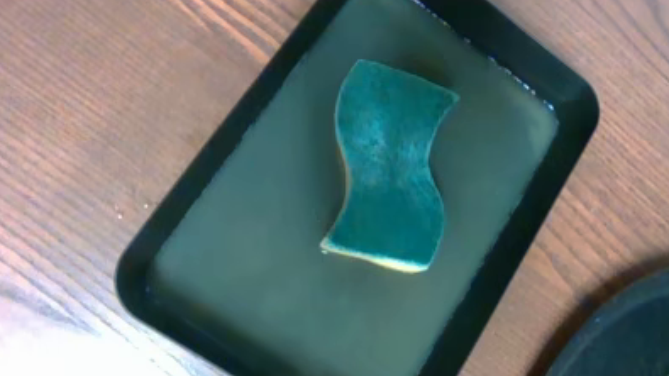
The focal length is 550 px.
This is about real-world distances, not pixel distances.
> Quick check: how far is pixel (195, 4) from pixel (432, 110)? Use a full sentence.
The vector from pixel (195, 4) to pixel (432, 110) has a length of 15.9 centimeters.
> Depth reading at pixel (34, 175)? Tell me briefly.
The camera is separated from pixel (34, 175) by 32.2 centimeters.
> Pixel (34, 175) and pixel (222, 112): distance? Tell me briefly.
The Euclidean distance from pixel (34, 175) to pixel (222, 112) measures 10.8 centimeters.
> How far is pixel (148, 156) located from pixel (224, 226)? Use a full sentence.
In the real scene, pixel (148, 156) and pixel (224, 226) are separated by 5.9 centimeters, point to point.
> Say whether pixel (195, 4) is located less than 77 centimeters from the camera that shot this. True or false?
true
